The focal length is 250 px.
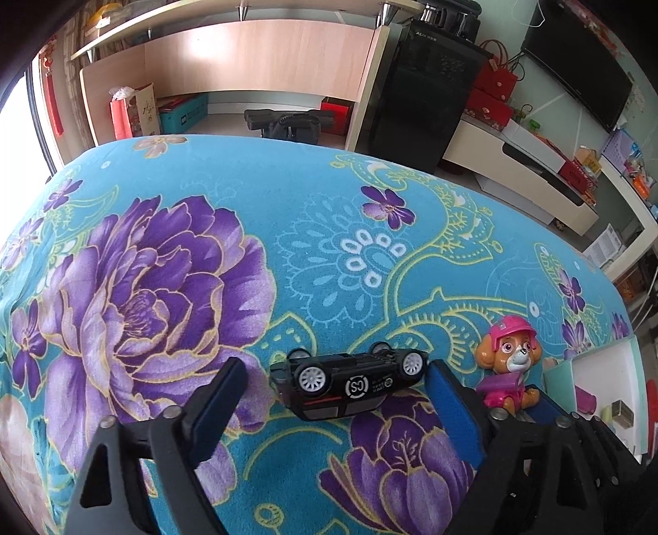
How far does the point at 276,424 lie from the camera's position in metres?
0.105

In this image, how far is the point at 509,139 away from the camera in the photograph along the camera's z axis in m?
0.879

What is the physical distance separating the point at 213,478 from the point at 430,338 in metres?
0.142

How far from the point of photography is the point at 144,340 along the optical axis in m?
0.110

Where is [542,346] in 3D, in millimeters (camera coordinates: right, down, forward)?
(177, 48, 156)

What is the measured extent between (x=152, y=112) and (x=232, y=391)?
1.360 meters

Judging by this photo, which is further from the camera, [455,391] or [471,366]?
[471,366]

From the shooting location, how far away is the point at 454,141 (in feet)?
2.978

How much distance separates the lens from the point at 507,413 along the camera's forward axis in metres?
0.065

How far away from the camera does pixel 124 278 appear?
0.123m

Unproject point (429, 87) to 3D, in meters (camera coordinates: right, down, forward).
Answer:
(0.375, -0.797, 0.702)

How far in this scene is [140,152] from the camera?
0.627ft

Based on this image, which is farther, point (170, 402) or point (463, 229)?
point (463, 229)

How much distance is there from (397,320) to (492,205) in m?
0.203

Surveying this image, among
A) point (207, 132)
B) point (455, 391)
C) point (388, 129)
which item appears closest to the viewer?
point (455, 391)

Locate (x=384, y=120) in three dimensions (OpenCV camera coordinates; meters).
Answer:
(0.212, -0.711, 0.873)

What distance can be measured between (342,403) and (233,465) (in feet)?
0.200

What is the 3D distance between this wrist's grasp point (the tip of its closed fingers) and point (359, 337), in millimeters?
17

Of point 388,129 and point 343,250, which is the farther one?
point 388,129

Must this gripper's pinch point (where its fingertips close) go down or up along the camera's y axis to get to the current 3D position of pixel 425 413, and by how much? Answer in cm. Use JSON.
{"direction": "down", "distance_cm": 3.3}

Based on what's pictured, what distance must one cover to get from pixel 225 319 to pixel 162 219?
101mm

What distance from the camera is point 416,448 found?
0.111 meters

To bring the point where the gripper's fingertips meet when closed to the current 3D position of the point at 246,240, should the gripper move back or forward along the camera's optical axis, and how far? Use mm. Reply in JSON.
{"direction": "forward", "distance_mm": 23}

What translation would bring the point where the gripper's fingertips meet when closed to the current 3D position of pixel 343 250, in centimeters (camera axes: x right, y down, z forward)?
(0.7, -6.0, 2.9)

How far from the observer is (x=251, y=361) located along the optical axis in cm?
11.8

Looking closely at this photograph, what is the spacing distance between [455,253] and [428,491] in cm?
16.6

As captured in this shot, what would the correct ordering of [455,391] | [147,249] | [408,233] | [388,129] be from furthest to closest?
[388,129], [408,233], [147,249], [455,391]
